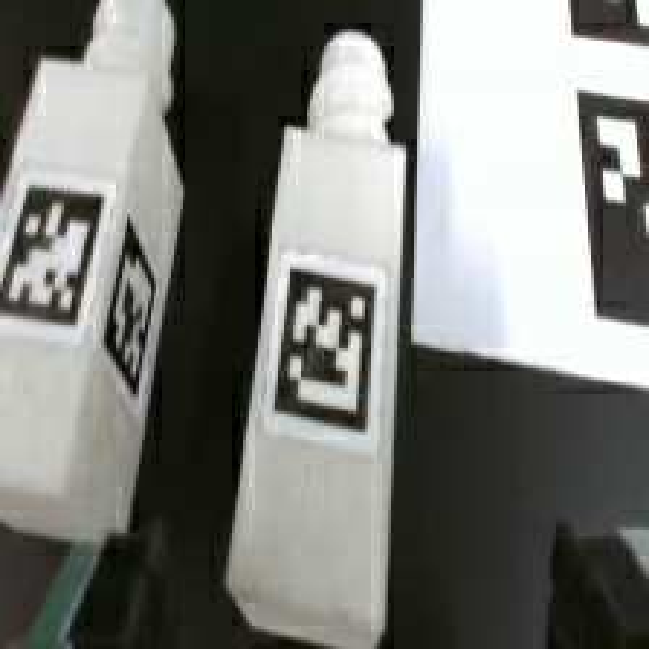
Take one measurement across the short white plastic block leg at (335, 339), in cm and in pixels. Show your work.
Real size ≈ 2.9 cm
Edge pixels: (260, 336), (396, 342)
Apparent size = √((396 - 260)² + (342 - 336)²) = 136 px
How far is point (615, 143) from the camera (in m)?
0.15
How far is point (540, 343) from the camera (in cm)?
13.0
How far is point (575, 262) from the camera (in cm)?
13.6
